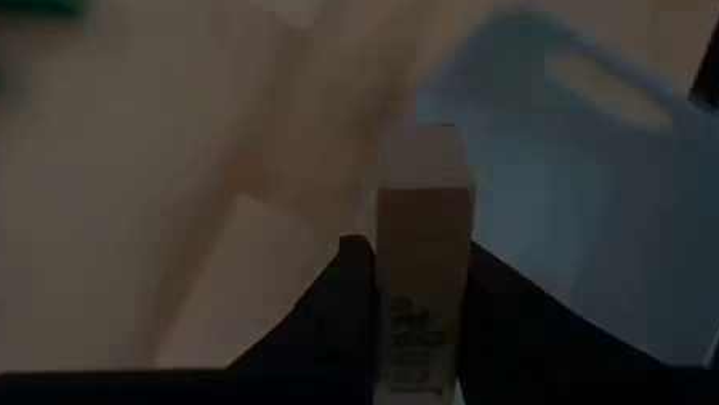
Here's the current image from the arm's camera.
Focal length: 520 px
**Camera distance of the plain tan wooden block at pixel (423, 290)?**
The camera is 8.6 centimeters from the plain tan wooden block at pixel (423, 290).

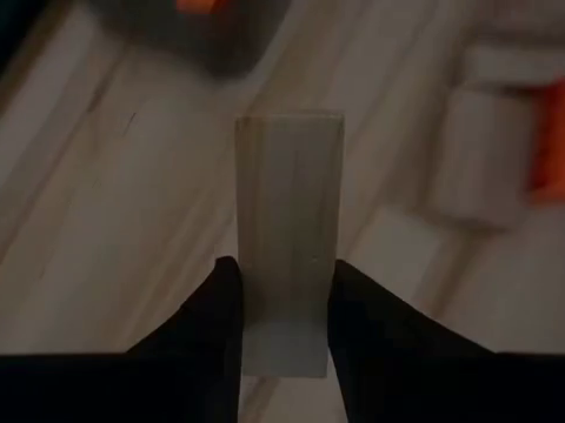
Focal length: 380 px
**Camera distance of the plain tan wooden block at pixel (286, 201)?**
The camera is 9.1 centimeters from the plain tan wooden block at pixel (286, 201).

